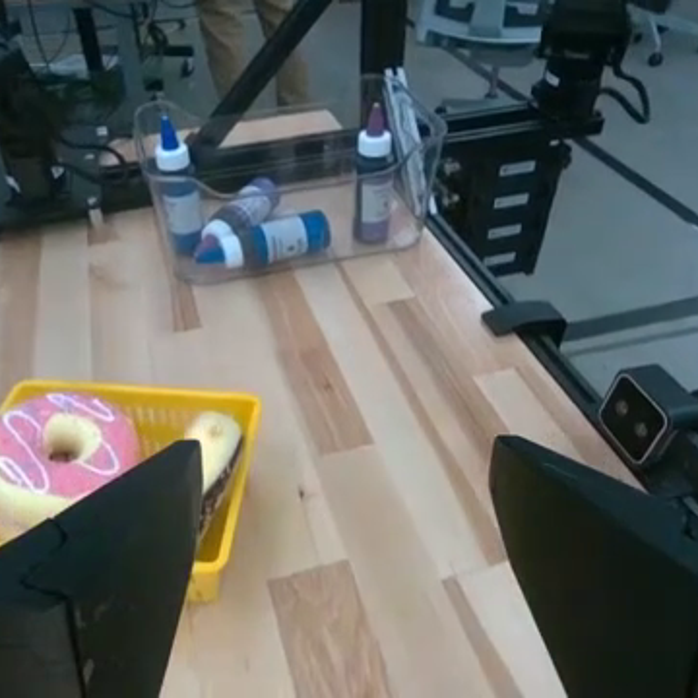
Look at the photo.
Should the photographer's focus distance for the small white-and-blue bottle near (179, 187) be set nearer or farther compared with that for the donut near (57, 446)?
farther
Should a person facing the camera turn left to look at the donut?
no
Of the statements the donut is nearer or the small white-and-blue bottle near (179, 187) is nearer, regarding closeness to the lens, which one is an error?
the small white-and-blue bottle is nearer
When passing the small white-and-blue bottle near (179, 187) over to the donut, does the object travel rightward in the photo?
no
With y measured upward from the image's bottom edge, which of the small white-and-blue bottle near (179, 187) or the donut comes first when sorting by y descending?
the small white-and-blue bottle
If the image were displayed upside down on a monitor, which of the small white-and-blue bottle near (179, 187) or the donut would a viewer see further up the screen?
the donut
